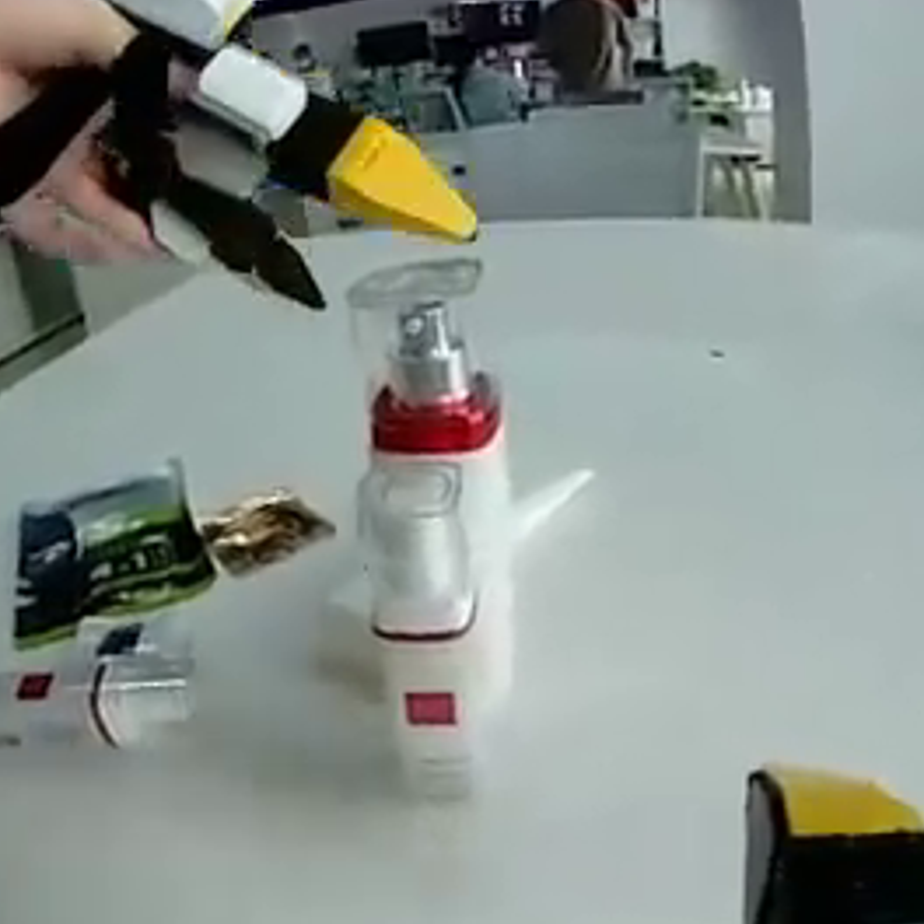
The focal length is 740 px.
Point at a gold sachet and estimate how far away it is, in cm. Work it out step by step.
Location: (271, 533)
Edges: (207, 551), (315, 511)
Size in the image = sqrt((315 - 207)^2 + (551 - 511)^2) = 115 px
Physical size ≈ 6.5 cm
Distance from the camera = focal length * physical size / size in the image = 740 * 6.5 / 115 = 41.8 cm
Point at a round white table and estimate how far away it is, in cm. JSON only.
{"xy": [922, 575], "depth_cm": 27.6}
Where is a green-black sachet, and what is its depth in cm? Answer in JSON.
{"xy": [113, 558], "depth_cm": 40.7}
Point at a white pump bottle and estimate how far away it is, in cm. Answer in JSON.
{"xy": [432, 449], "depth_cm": 21.3}
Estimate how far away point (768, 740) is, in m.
0.226
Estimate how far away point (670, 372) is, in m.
0.515
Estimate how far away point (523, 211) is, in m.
1.234
